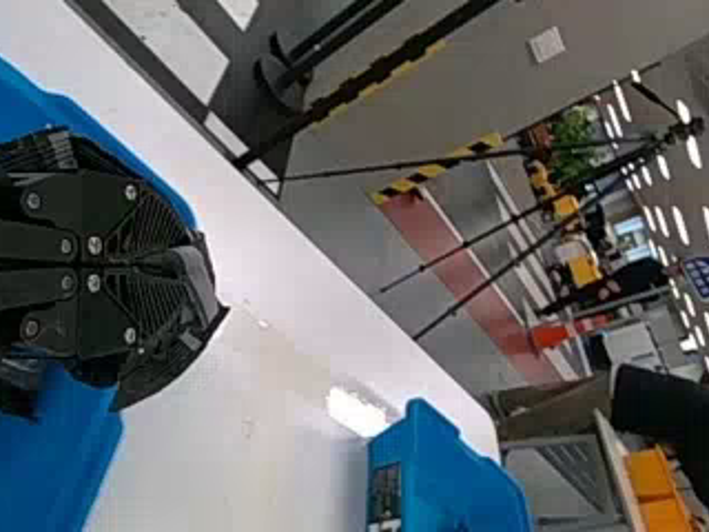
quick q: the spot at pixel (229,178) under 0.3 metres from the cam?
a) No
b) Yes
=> a) No
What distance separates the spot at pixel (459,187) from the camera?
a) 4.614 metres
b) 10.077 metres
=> a) 4.614 metres
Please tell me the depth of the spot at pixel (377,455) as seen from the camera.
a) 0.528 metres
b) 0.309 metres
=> a) 0.528 metres
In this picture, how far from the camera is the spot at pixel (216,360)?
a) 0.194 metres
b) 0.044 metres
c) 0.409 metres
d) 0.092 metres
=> c) 0.409 metres
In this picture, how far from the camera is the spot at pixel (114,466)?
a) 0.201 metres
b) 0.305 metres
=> b) 0.305 metres
